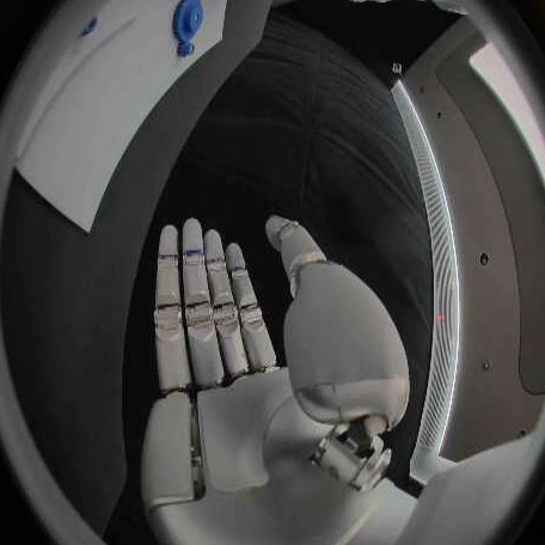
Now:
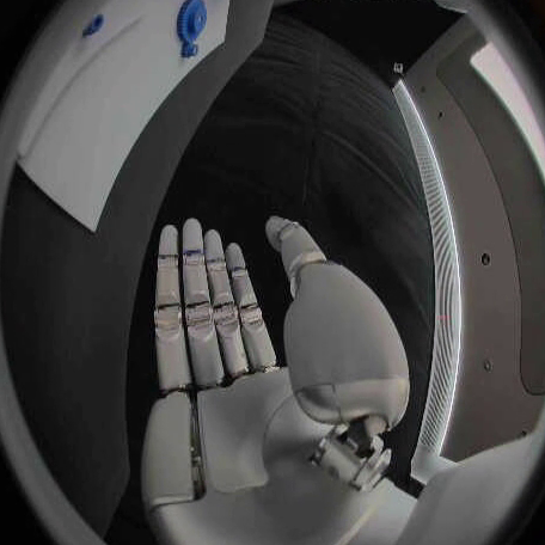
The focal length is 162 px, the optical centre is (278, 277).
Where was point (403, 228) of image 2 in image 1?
[402, 228]
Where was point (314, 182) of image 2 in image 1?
[313, 181]
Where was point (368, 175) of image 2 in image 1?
[367, 174]
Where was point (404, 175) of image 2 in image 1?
[403, 175]
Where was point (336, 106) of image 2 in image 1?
[335, 106]
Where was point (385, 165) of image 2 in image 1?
[384, 165]
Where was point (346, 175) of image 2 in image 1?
[344, 174]
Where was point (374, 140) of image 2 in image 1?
[373, 140]
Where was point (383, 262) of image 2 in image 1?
[381, 262]
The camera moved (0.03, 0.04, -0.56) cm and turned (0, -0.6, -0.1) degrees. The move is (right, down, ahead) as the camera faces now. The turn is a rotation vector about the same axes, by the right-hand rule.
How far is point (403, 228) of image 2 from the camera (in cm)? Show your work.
Same point in image 1: (402, 228)
Lens distortion: too large to triangulate
Depth by eye: about 92.8 cm
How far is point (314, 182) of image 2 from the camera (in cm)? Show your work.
Same point in image 1: (313, 181)
Lens distortion: too large to triangulate
Depth by eye: about 70.9 cm
